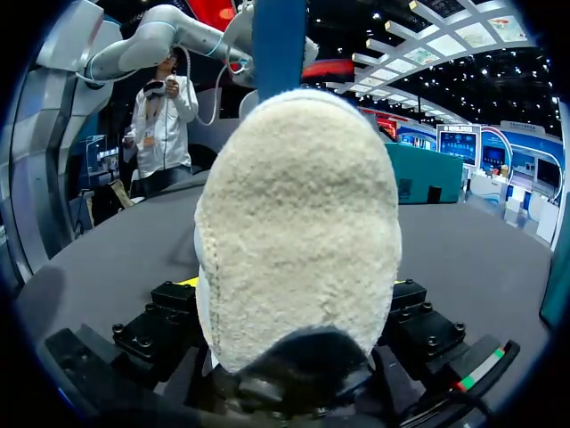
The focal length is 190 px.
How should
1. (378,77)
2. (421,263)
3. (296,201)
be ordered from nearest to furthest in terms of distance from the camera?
1. (296,201)
2. (421,263)
3. (378,77)

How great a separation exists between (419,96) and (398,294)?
7046 millimetres

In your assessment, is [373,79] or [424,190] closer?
[424,190]

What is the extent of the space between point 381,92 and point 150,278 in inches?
270.60

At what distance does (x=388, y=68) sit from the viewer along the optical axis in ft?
12.65

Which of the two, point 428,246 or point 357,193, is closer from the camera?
point 357,193

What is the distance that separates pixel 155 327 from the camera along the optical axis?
0.05m

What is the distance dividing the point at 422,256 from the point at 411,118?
6.99 m

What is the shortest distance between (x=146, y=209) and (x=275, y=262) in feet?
1.38

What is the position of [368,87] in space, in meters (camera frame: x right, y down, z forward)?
(2.632, -3.812, 4.824)

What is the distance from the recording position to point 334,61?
12.371ft

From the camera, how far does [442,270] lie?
0.15 metres

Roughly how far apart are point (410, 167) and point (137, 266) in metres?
0.52

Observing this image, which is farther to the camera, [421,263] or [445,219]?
[445,219]

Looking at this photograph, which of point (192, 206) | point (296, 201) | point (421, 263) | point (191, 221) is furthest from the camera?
point (192, 206)

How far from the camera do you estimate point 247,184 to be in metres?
0.05

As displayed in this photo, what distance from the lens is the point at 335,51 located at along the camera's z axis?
3649 millimetres

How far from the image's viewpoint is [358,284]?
0.04 m

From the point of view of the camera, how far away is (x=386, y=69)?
13.033 feet

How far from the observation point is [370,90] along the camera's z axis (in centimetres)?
486.8

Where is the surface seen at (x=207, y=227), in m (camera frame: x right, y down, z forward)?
(-0.023, 0.006, 0.051)

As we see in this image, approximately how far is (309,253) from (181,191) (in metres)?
0.54

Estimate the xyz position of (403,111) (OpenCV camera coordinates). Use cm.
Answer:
(396.8, -323.9, 496.1)
